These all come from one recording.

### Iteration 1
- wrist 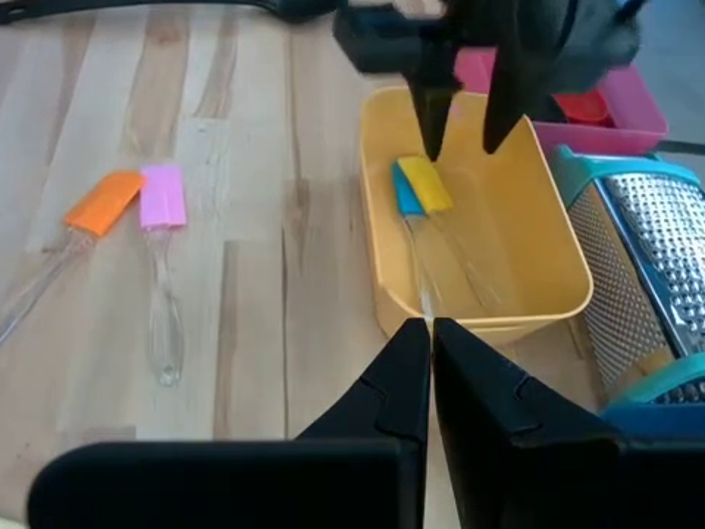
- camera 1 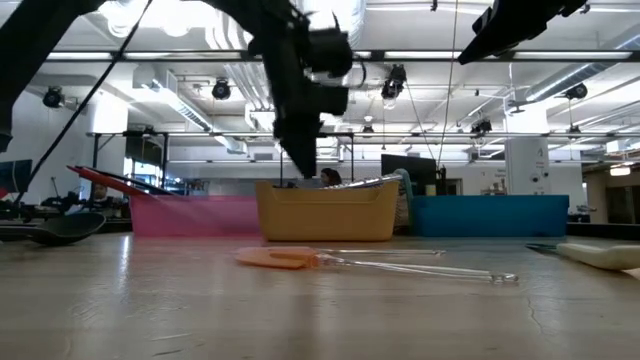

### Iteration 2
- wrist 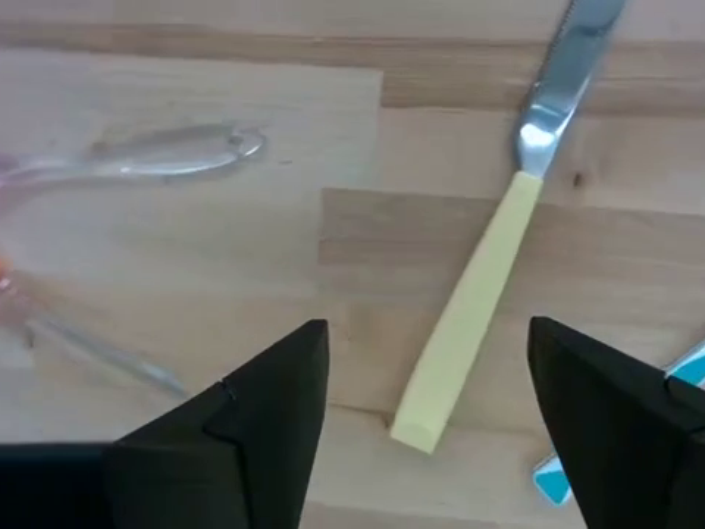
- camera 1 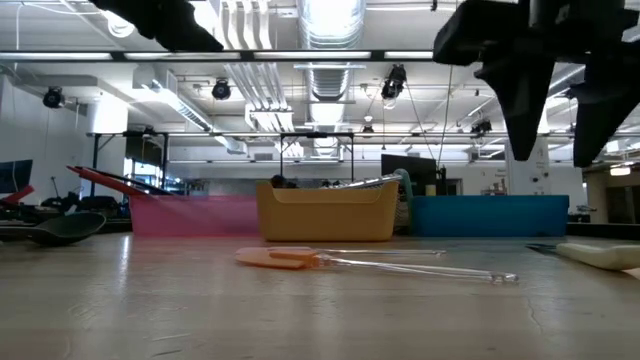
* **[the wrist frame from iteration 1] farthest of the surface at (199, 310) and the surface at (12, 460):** surface at (199, 310)
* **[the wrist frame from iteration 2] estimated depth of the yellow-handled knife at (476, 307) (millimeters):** 175
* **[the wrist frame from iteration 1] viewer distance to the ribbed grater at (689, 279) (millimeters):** 294
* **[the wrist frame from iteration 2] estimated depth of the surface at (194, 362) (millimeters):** 205
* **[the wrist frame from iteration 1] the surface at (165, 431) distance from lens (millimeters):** 302
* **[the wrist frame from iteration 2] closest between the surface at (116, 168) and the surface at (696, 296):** surface at (696, 296)
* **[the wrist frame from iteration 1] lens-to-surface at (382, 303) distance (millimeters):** 313
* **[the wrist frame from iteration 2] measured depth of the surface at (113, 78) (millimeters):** 188
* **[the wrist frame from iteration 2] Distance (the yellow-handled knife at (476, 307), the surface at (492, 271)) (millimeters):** 15
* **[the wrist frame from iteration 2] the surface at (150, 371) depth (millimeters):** 209
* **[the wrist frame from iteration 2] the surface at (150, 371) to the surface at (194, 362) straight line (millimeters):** 20
